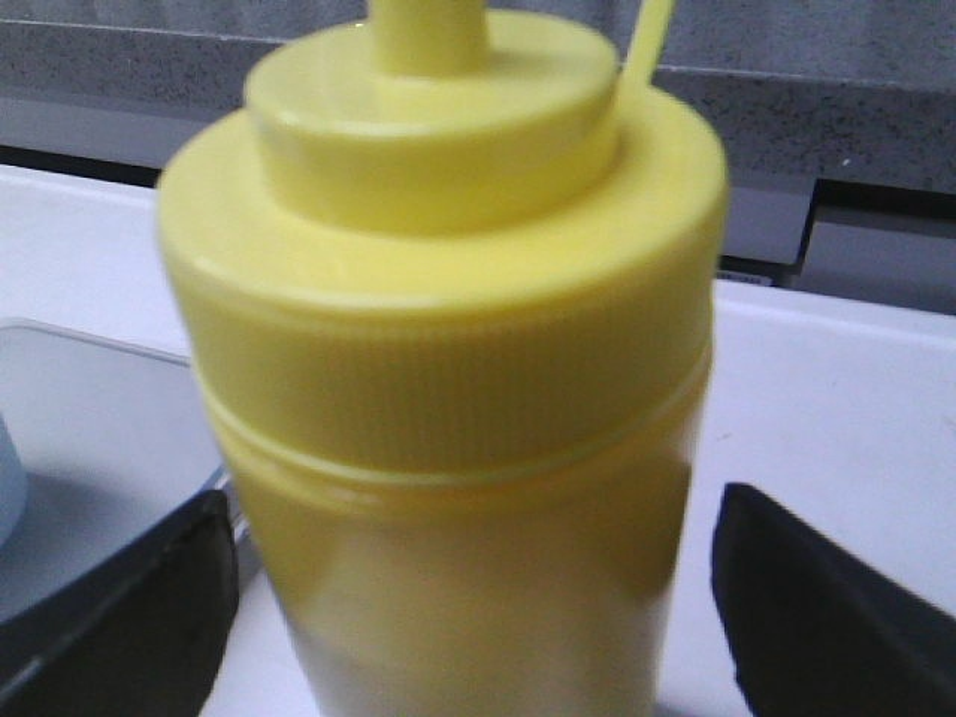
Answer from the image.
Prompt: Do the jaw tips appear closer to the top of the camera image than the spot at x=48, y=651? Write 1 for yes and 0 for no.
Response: 1

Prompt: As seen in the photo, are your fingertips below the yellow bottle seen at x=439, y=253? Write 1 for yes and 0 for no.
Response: 1

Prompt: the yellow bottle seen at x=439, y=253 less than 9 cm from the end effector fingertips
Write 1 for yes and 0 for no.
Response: 1

